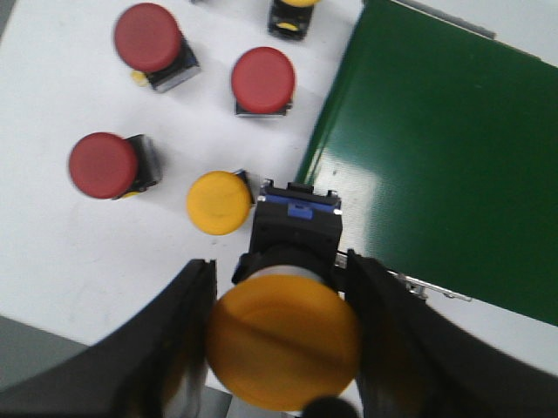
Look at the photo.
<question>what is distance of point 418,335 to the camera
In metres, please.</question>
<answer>0.079 m</answer>
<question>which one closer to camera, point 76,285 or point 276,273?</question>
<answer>point 276,273</answer>
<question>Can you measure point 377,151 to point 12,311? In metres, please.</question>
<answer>0.292 m</answer>
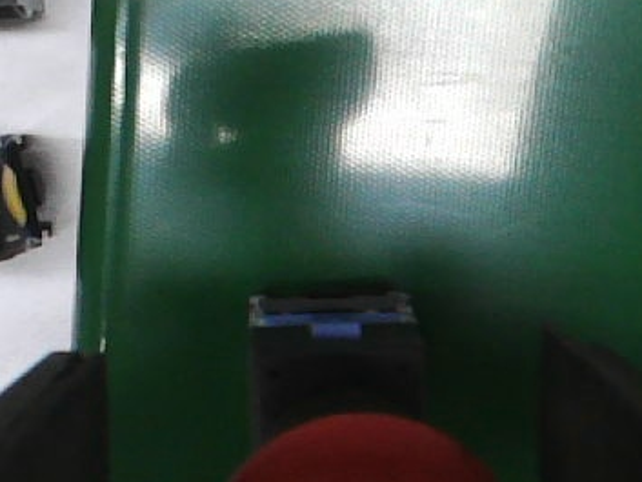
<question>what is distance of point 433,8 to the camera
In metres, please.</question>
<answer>0.170 m</answer>
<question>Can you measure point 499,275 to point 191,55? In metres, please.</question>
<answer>0.074 m</answer>
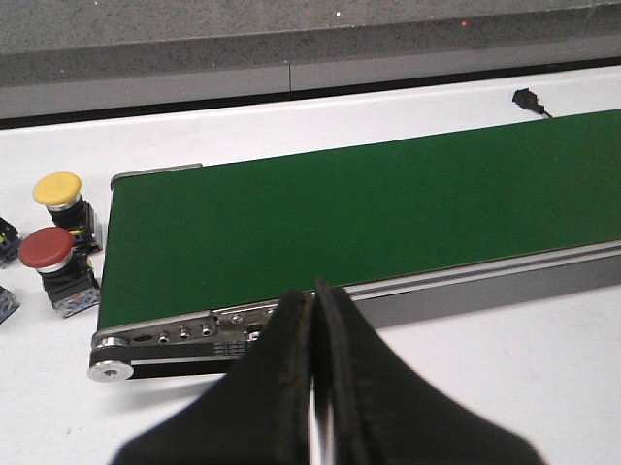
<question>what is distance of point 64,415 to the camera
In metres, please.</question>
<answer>0.350 m</answer>
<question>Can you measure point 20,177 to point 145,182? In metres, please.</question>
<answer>0.199 m</answer>
